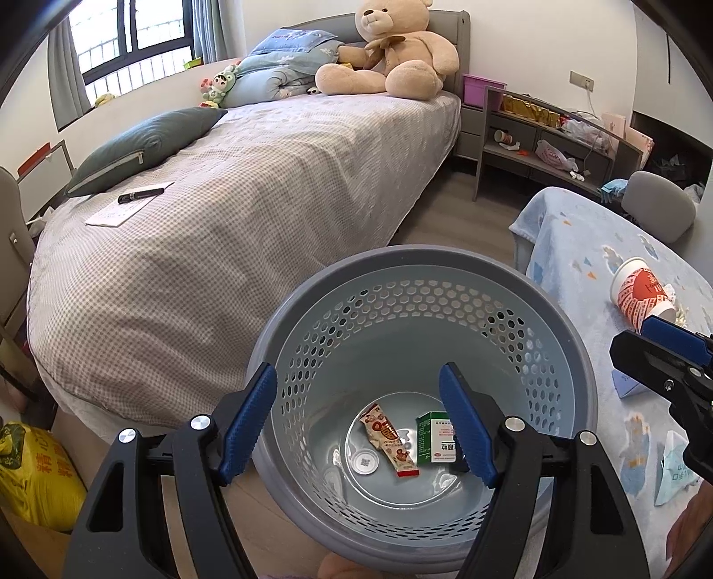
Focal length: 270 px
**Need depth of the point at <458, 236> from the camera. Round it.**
103 cm.

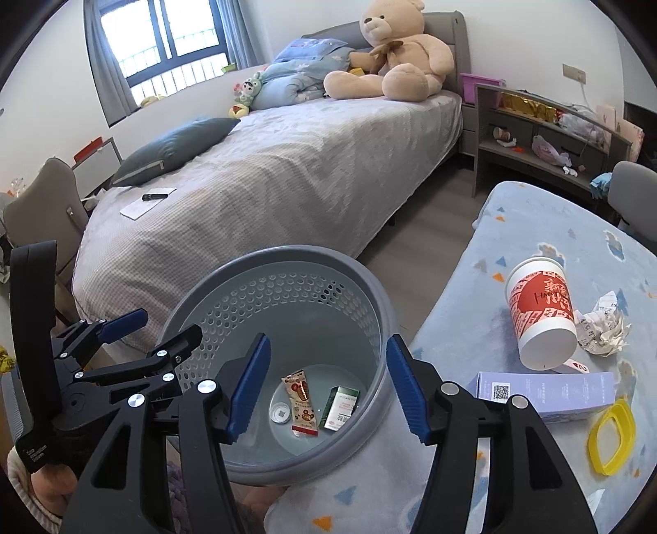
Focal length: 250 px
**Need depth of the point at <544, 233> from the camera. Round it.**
28 cm.

